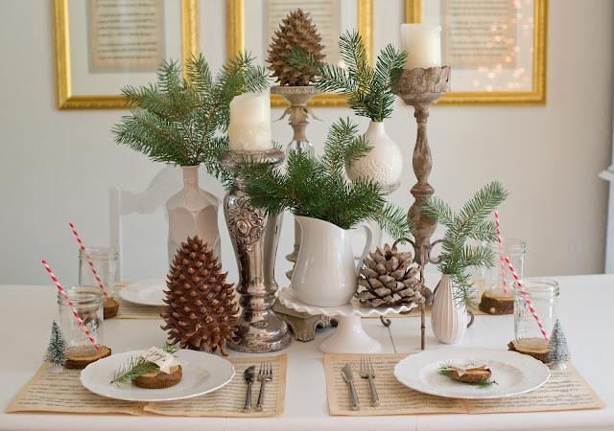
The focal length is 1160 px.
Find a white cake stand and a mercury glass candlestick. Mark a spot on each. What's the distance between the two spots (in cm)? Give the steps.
White cake stand: pixel (345, 323), depth ≈ 212.9 cm
Mercury glass candlestick: pixel (254, 260), depth ≈ 215.0 cm
Offset across the image ≈ 20.5 cm
Depth offset = 215.0 − 212.9 = 2.1 cm
Total distance = √(offset across the image² + depth offset²) = √(20.5² + 2.1²) = 20.6 cm
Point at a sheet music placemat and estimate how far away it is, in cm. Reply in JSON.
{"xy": [426, 403], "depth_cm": 188.7}
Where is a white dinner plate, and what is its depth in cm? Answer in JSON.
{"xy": [190, 384], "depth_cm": 193.6}
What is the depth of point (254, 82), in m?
2.328
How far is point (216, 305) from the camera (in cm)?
204.3
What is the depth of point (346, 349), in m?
2.120
